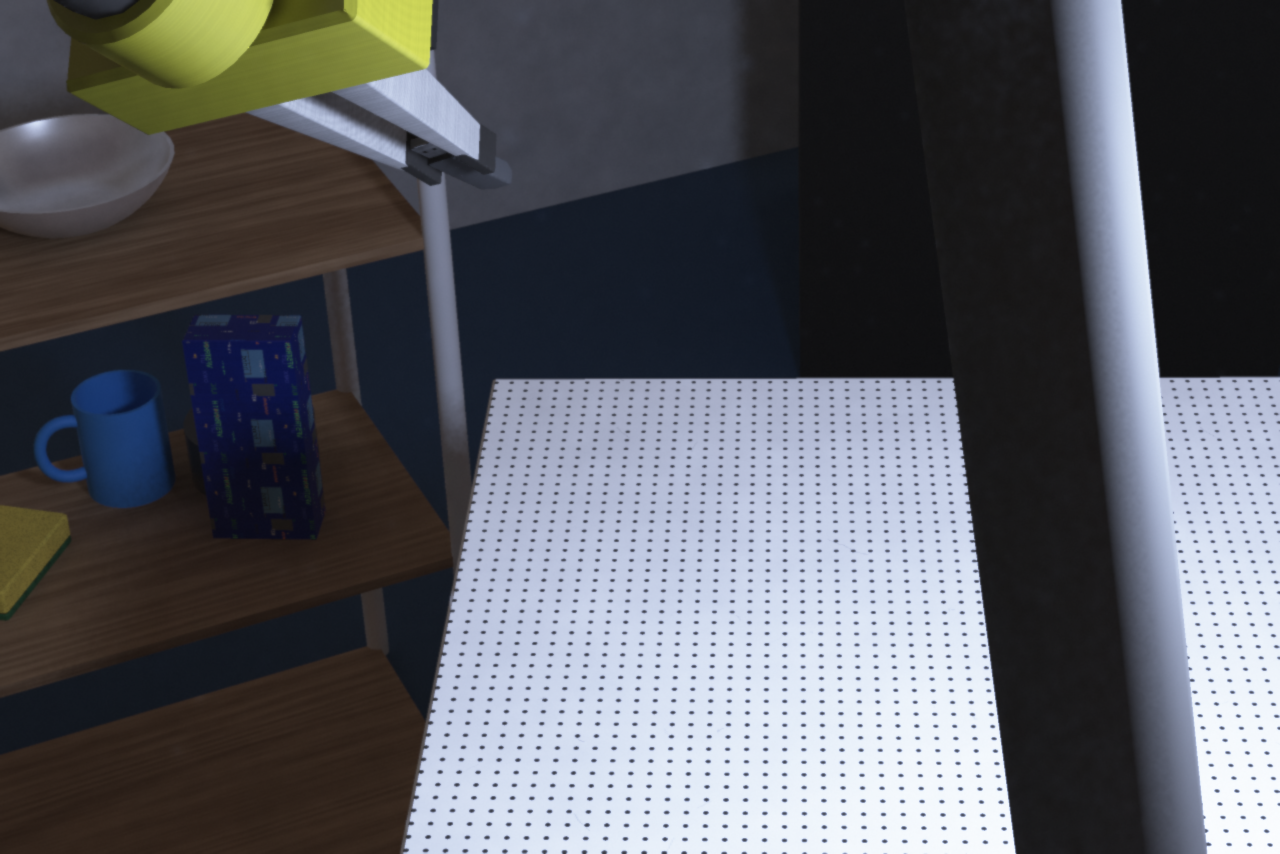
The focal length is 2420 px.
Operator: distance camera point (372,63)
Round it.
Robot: Roughly 0.9 m.
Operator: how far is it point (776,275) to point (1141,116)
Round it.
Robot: That's roughly 0.5 m.
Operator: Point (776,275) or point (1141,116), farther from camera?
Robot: Point (776,275) is farther.
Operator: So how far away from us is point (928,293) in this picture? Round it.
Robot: Maybe 2.5 m.
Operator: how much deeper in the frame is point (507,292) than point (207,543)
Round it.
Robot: Looks like 0.9 m.
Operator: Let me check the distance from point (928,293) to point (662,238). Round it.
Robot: Estimated: 0.5 m.
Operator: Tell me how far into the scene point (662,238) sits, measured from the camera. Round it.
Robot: Roughly 2.9 m.
